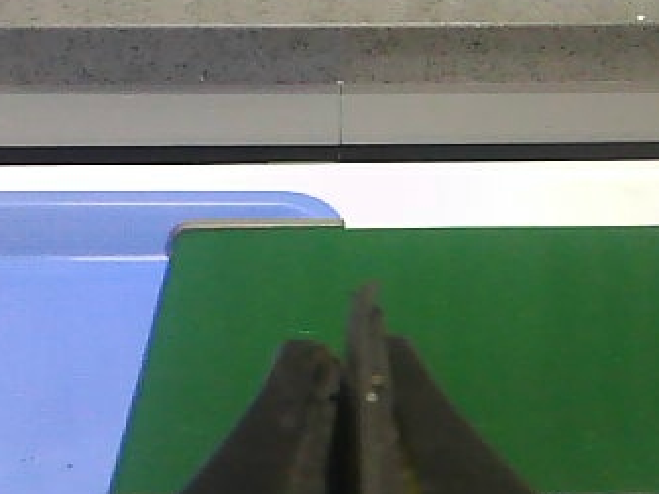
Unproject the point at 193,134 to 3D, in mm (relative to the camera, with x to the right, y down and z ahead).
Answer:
(-86, -71, 607)

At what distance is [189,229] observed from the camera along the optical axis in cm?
43.7

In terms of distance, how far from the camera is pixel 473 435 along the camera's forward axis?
0.092 metres

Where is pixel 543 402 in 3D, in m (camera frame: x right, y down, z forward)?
(0.077, 0.055, 0.350)

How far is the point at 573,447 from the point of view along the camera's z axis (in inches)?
13.06

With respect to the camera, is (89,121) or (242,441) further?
(89,121)

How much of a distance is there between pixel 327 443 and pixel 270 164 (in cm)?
52.4

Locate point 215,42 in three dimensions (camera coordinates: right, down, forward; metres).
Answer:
(-0.068, -0.121, 0.564)

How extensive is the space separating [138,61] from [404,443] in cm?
51.5

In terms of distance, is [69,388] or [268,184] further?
[268,184]

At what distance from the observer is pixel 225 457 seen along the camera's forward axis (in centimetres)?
9.0

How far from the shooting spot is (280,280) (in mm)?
410

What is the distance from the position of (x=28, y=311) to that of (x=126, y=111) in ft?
0.515

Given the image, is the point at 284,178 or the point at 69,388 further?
the point at 284,178

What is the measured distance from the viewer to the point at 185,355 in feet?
1.226

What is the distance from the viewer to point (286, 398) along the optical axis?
0.334 ft

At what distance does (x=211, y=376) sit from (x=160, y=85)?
0.269 m

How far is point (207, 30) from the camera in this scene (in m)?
0.560

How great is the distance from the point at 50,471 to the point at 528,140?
351mm

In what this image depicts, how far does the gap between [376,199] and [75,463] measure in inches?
9.42

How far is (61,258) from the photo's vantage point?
0.528m

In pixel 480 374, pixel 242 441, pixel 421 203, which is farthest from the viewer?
pixel 421 203

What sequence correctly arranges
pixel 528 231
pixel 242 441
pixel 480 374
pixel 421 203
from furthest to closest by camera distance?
pixel 421 203 → pixel 528 231 → pixel 480 374 → pixel 242 441
